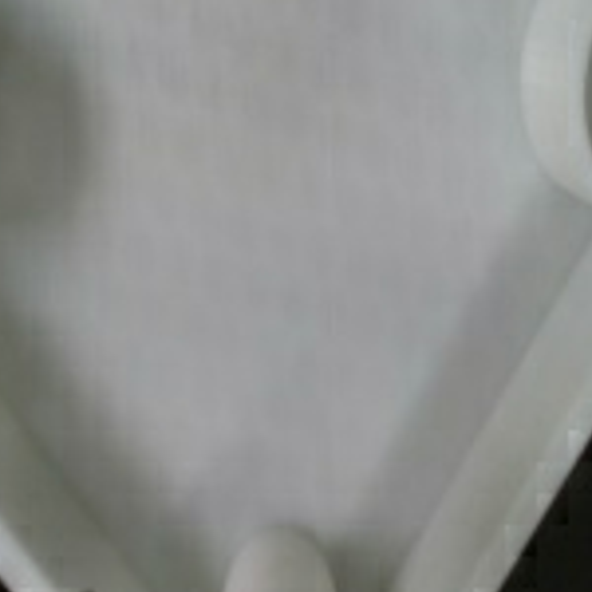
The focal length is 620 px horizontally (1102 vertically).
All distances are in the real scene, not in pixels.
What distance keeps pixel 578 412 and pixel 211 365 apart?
0.088m

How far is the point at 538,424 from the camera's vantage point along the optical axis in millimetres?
146

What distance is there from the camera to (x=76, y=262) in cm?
15.6

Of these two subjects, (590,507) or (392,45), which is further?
(590,507)

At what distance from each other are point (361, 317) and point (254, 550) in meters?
0.044

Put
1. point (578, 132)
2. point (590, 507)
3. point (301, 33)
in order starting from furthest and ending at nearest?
point (590, 507) > point (301, 33) > point (578, 132)

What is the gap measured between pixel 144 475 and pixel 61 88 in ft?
0.188

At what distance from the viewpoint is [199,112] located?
15.3 cm

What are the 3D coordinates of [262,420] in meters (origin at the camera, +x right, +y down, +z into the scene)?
(-0.009, 0.018, 0.163)

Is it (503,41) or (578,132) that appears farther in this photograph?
(503,41)

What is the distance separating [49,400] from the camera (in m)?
0.160

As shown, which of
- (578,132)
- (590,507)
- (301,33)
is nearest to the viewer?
(578,132)

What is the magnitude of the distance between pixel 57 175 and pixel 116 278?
0.75 inches

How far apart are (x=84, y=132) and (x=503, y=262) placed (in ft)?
0.347

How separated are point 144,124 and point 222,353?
0.121 ft

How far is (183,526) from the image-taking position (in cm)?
16.6

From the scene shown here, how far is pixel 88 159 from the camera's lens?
6.03 inches

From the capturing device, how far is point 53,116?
15.2 cm

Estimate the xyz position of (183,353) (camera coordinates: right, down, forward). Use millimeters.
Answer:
(-29, 8, 160)

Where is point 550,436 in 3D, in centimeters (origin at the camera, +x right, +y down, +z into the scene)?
(5.8, 1.8, 14.0)

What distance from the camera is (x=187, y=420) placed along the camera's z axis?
162 mm

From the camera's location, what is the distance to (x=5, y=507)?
14.0 centimetres

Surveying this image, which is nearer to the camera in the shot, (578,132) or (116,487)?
(578,132)
